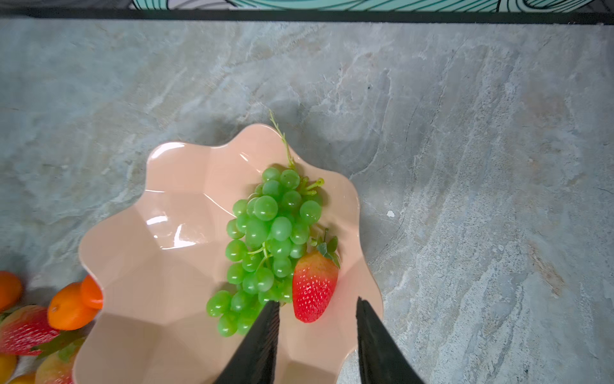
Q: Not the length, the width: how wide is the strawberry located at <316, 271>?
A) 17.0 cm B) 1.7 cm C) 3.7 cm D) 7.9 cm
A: C
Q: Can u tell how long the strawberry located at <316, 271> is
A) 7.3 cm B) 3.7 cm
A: A
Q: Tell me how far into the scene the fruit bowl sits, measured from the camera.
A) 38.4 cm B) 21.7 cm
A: B
